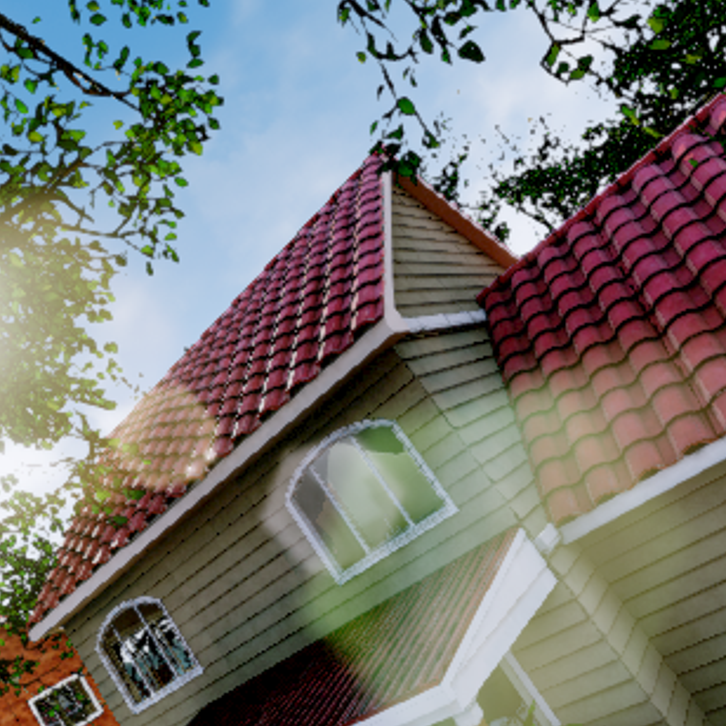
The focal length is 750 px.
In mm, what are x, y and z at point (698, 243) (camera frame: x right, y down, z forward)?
(3840, -1298, 9981)

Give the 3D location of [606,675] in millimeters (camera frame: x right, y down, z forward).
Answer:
(2599, 3432, 8346)

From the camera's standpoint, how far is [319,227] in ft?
42.1

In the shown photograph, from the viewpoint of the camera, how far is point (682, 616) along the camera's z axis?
9.05 m

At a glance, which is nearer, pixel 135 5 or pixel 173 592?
pixel 173 592

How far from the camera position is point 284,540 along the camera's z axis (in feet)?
32.8

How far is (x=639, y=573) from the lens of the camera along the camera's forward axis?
922 centimetres

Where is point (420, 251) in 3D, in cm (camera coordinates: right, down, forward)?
(78, -164, 1228)

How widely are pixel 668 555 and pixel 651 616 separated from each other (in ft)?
2.59

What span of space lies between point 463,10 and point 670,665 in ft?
24.8

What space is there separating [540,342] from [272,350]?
3.67 metres

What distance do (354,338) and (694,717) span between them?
5.72 metres

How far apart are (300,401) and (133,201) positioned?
3.90 meters

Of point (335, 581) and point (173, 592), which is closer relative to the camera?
point (335, 581)

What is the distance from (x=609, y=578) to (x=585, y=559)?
14.6 inches

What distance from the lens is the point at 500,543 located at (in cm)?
838

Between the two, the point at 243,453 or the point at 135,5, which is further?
the point at 135,5

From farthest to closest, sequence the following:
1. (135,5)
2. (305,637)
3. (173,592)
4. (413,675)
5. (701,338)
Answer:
(135,5)
(173,592)
(305,637)
(701,338)
(413,675)

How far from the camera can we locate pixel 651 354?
373 inches

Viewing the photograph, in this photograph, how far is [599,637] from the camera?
834cm

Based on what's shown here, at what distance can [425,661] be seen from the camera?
6.33 meters

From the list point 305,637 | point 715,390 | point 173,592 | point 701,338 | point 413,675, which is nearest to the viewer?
point 413,675

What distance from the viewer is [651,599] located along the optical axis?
361 inches
